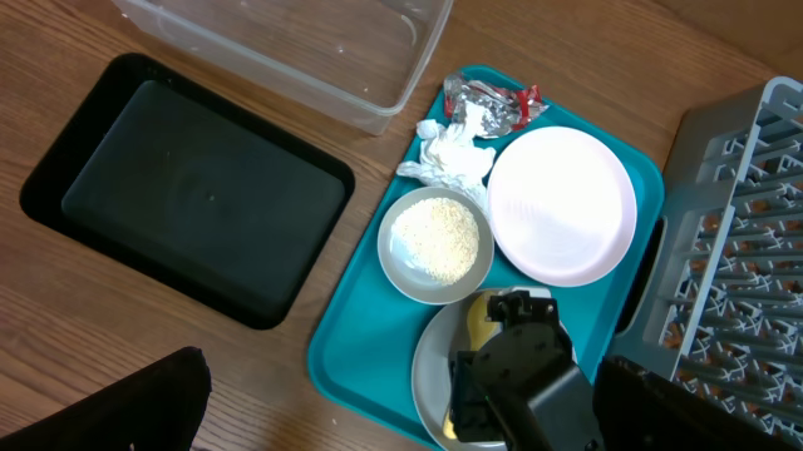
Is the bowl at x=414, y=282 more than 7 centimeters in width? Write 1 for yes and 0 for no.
1

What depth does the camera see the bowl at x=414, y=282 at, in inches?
around 17.3 inches

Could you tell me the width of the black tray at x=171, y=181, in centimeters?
around 27.2 centimeters

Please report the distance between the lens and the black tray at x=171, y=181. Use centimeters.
around 42.7 centimeters

